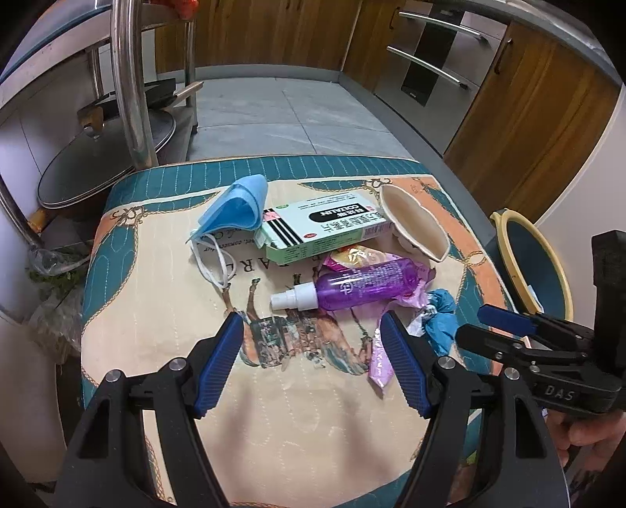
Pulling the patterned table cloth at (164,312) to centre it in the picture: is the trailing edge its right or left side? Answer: Left.
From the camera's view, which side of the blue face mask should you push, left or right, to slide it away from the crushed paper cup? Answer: Right.
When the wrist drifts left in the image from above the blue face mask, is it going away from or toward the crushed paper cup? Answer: Away from.
